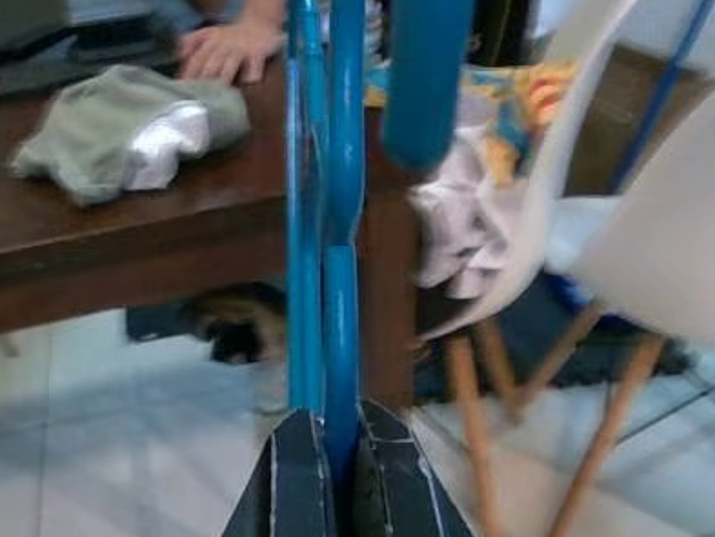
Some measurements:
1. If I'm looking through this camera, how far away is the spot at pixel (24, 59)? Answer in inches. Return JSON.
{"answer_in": 33.7}
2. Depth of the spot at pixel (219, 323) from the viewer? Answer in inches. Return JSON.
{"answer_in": 34.1}
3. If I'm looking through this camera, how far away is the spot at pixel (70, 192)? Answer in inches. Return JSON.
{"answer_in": 20.0}
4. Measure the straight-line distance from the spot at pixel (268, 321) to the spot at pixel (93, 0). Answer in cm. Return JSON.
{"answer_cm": 43.0}
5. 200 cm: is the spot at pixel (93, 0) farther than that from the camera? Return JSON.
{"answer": false}
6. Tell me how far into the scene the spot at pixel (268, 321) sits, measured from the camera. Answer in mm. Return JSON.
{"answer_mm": 819}
